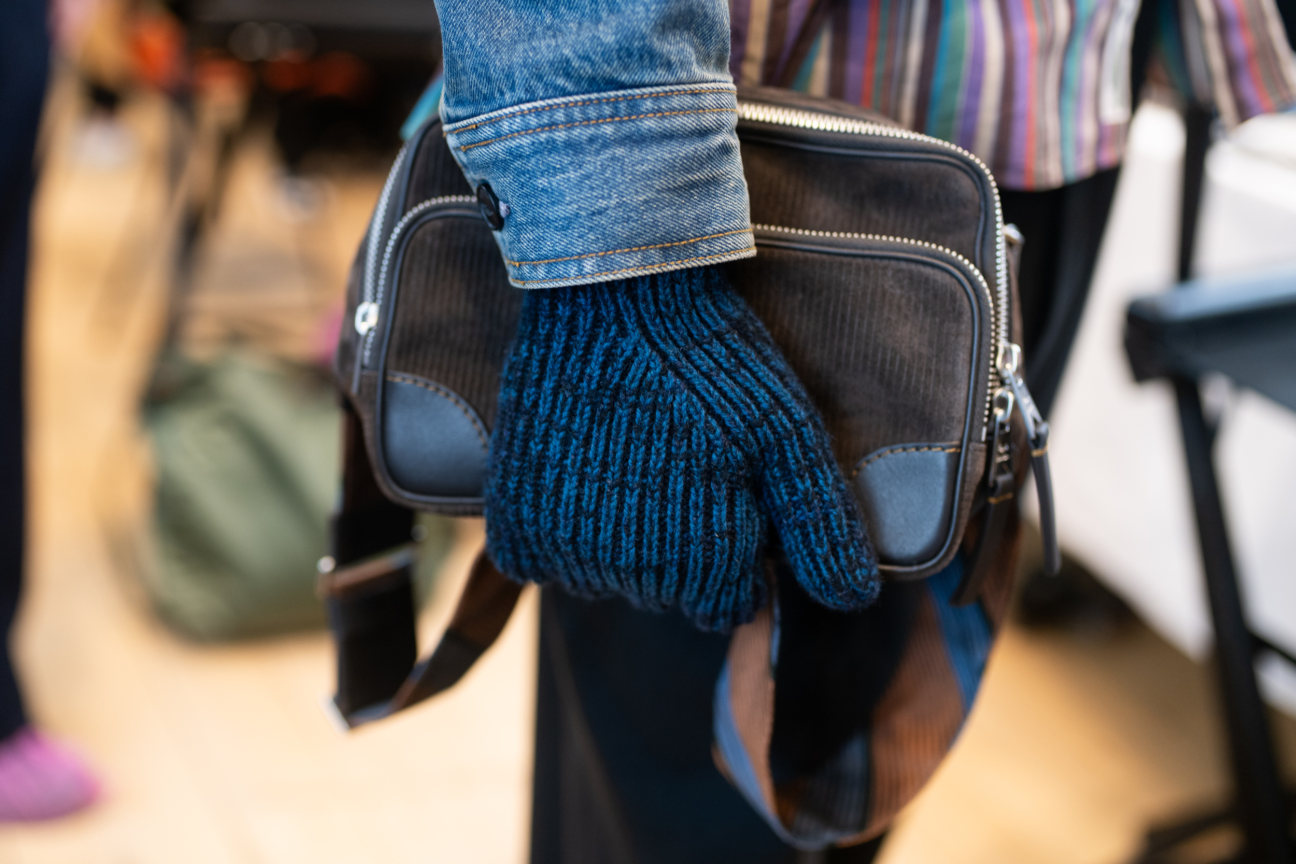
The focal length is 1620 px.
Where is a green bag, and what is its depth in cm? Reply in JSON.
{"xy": [244, 494], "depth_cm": 140.7}
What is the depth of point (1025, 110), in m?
0.64
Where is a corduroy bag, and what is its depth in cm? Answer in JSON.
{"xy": [844, 332], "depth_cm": 59.3}
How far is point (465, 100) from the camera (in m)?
0.54
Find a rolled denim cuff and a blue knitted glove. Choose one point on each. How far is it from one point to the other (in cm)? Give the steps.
Rolled denim cuff: at (612, 182), depth: about 53.8 cm
Blue knitted glove: at (665, 455), depth: about 55.1 cm
Difference in the image plane: about 9.3 cm
Depth difference = 55.1 - 53.8 = 1.3 cm
Distance = sqrt(difference in the image plane^2 + depth difference^2) = sqrt(9.3^2 + 1.3^2) = 9.4 cm
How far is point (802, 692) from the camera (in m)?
0.70
